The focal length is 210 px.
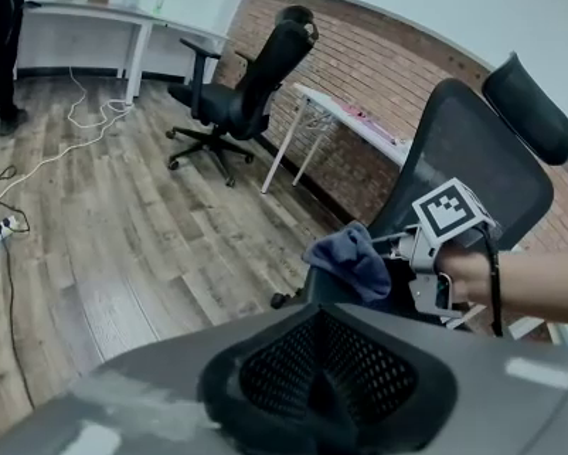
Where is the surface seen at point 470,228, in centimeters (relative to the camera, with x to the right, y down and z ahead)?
(21.5, 0.7, 19.3)

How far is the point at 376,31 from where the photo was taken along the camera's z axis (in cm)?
97.6

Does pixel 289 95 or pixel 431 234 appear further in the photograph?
pixel 289 95

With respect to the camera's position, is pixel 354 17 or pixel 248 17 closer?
pixel 354 17

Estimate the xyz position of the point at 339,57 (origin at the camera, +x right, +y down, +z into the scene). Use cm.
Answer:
(36.6, -121.0, 119.9)

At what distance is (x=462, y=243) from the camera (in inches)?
8.24

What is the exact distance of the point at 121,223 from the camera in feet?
2.839

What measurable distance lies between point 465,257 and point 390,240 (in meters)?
0.098

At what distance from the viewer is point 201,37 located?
1.781 m

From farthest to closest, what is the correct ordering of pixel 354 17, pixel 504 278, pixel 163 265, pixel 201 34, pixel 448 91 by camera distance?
pixel 201 34 > pixel 354 17 > pixel 163 265 > pixel 448 91 > pixel 504 278

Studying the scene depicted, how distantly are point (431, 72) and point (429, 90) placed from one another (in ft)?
0.362

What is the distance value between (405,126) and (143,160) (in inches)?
64.10

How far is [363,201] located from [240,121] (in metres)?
0.978

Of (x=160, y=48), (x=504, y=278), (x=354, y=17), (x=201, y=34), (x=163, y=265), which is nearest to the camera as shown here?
(x=504, y=278)

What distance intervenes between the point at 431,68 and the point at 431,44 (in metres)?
0.162

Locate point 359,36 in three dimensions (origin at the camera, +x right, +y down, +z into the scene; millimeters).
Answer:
(480, -1306, 1055)

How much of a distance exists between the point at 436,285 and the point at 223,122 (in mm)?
1150

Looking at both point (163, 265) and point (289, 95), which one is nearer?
point (163, 265)

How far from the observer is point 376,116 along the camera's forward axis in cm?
119.1

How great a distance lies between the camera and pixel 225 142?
141.2 centimetres

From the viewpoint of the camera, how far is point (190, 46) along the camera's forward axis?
2.549 ft

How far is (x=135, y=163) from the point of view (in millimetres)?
1112

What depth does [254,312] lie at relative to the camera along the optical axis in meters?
0.875
